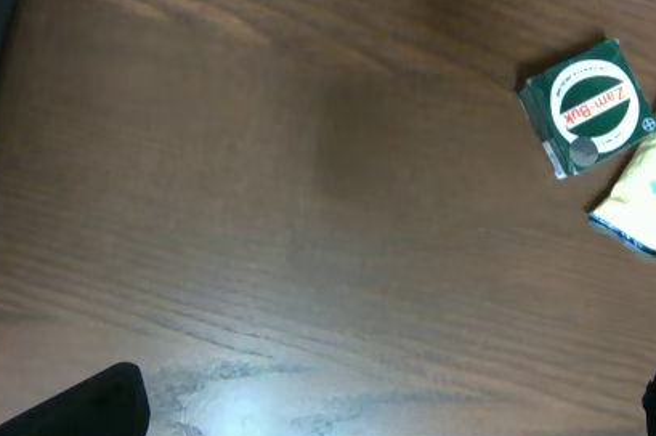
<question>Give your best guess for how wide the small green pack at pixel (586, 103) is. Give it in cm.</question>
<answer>Approx. 6.8 cm</answer>
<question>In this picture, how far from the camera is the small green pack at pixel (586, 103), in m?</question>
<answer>Approx. 0.306 m</answer>
